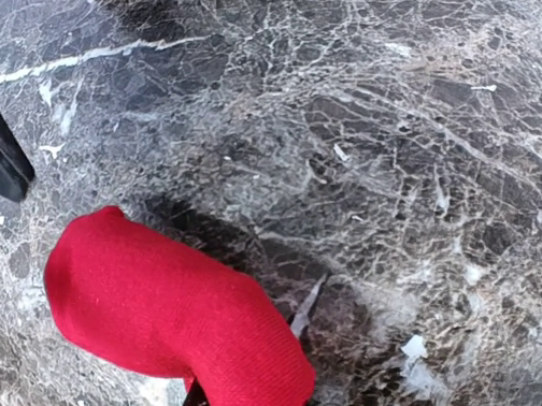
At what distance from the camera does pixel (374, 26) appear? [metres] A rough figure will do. Roughly 0.11 m from the viewpoint.
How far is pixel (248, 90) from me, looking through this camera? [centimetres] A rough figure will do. Roughly 12 cm.
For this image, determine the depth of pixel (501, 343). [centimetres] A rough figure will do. 8 cm or so.
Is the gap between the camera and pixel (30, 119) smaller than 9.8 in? Yes
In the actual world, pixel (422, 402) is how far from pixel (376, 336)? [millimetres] Roughly 23 mm.
